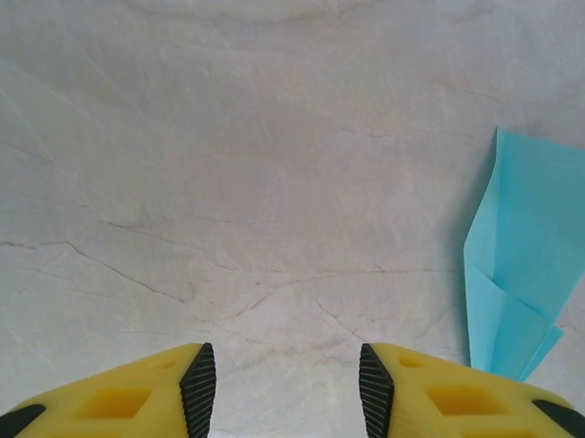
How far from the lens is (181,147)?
0.619ft

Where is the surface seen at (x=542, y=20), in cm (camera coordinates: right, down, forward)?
(18.6, -14.9, 28.8)

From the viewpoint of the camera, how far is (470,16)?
0.263 m

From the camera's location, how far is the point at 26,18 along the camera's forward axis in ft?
0.545

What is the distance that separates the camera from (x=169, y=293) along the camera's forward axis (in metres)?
0.184

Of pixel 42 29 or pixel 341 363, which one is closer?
pixel 42 29

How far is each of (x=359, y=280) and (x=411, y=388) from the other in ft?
0.513

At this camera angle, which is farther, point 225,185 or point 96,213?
point 225,185

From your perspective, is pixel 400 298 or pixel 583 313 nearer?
pixel 400 298

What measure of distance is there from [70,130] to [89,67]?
3.2cm

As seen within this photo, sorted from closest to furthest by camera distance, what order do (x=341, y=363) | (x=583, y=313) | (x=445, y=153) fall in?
1. (x=341, y=363)
2. (x=445, y=153)
3. (x=583, y=313)

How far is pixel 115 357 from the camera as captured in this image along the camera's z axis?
0.570ft

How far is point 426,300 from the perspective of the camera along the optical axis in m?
0.239

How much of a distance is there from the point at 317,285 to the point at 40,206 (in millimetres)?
140

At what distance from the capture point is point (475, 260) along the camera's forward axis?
25.5 cm

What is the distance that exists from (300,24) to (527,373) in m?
0.249

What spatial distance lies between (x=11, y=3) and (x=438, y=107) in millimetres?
235

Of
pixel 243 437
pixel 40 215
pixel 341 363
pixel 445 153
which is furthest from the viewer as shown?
pixel 445 153

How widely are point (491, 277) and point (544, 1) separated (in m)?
0.211

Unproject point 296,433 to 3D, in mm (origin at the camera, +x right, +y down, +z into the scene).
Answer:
(2, 115, 205)

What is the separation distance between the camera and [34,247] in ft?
0.537

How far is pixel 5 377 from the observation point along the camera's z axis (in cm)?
15.8

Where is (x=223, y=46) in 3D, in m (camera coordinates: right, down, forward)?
(-0.036, -0.090, 0.198)
